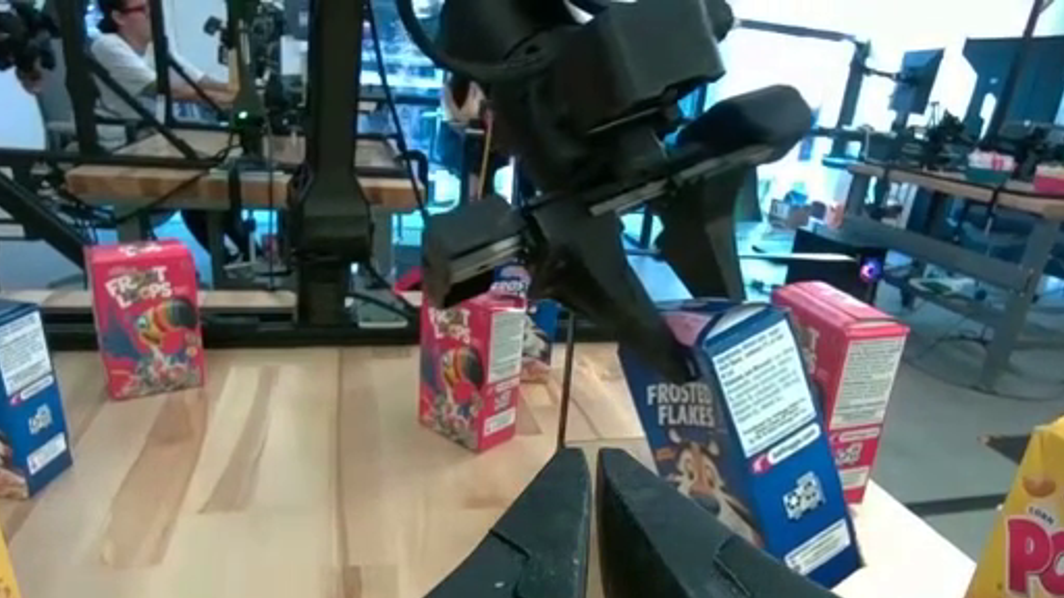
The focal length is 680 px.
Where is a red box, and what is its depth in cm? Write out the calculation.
Location: (144, 273)
Endpoints: (139, 244), (153, 393)
Size in the image = √((153 − 139)² + (393 − 244)²) = 150 px
Actual size ≈ 12.6 cm
Depth = focal length × actual size / size in the image = 680 × 12.6 / 150 = 57.1 cm
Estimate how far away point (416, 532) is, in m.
0.43
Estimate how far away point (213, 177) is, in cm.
158.8
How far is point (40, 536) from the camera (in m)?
0.40
